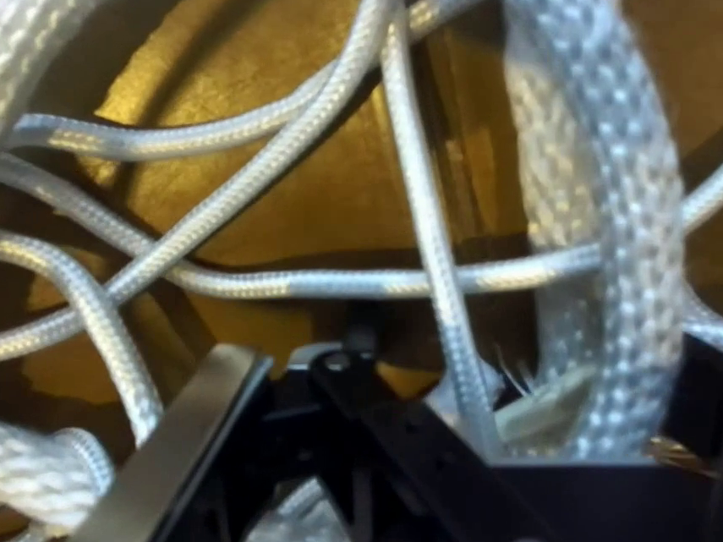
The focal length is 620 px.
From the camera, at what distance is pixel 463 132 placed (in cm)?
14.2

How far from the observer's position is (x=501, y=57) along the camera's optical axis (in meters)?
0.135

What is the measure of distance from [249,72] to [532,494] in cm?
10.5

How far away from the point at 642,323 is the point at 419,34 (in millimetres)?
76

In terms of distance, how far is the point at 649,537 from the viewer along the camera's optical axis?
7.9cm

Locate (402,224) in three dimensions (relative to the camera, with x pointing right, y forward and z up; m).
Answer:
(0.010, 0.150, 0.011)

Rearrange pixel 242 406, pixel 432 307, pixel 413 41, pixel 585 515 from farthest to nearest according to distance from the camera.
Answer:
pixel 432 307 → pixel 413 41 → pixel 242 406 → pixel 585 515

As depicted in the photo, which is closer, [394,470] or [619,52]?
[394,470]

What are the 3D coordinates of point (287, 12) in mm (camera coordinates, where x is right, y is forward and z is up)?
(-16, 135, 57)

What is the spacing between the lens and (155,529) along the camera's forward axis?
80 millimetres

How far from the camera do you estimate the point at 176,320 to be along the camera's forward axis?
6.46 inches

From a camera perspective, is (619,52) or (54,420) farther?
(54,420)

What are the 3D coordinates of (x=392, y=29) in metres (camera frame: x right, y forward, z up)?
(0.007, 0.129, 0.051)

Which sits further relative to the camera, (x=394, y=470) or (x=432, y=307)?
(x=432, y=307)

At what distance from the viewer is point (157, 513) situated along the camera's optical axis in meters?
0.082

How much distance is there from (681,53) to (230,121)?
0.101 m

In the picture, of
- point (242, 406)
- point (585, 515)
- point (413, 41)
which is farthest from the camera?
point (413, 41)

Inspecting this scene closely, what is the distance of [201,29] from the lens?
138 mm

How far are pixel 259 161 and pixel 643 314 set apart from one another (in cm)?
8.8

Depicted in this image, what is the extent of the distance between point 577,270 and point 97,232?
11.2 cm

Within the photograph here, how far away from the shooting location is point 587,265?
132 millimetres

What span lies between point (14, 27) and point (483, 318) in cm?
12.0

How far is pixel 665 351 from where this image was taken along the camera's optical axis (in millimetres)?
124
